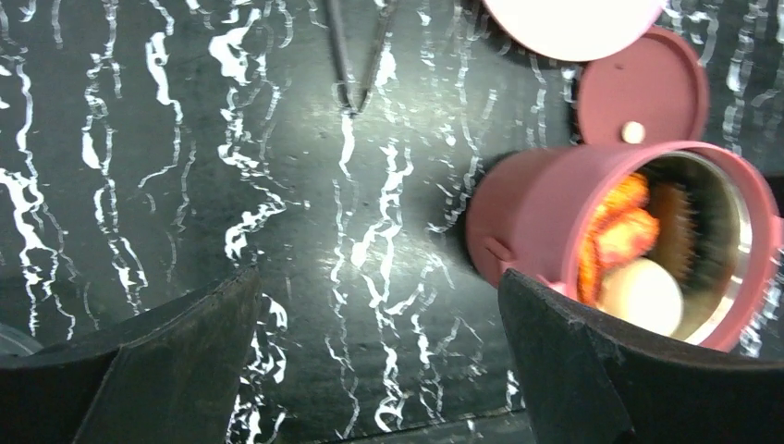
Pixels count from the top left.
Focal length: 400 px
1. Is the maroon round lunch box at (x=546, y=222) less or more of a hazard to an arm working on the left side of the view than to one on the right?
less
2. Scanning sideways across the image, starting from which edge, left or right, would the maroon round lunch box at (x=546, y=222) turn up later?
left
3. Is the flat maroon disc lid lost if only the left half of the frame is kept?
yes
